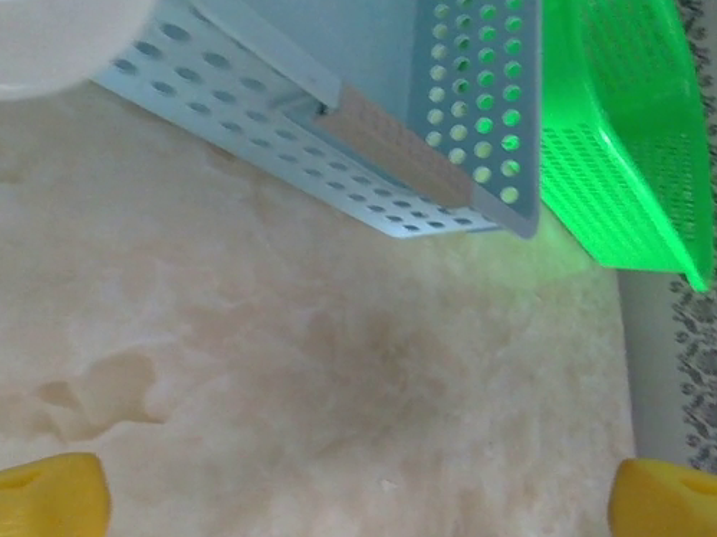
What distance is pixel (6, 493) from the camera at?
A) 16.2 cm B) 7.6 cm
B) 7.6 cm
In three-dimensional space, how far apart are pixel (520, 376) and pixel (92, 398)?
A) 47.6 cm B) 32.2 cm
B) 32.2 cm
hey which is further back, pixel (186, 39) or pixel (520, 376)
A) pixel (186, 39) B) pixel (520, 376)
B) pixel (520, 376)
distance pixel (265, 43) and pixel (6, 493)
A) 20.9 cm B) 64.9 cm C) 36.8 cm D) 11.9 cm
D) 11.9 cm
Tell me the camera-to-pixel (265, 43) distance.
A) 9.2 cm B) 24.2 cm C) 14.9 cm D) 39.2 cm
C) 14.9 cm
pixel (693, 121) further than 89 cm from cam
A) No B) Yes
A) No
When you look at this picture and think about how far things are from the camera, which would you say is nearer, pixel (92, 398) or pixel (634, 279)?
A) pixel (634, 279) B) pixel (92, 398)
B) pixel (92, 398)
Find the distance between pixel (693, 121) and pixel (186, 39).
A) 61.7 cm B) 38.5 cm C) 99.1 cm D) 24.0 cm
A) 61.7 cm
